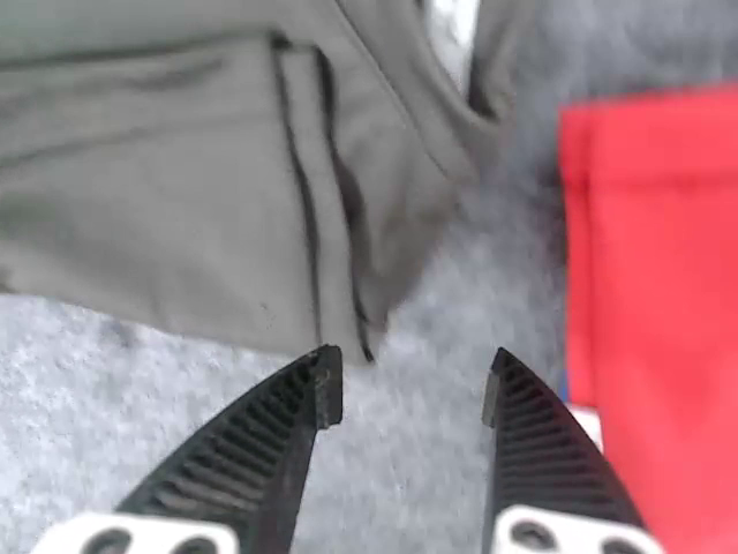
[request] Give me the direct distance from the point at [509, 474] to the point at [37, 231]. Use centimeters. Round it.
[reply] That's roughly 14 cm.
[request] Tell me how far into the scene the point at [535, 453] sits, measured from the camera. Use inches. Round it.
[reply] That's 4 in.
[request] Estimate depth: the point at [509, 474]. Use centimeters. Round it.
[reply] Somewhere near 9 cm.
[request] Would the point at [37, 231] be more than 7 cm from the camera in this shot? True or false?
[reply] true
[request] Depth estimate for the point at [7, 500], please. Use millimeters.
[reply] Its depth is about 190 mm.
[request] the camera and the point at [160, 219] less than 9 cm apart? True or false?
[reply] false
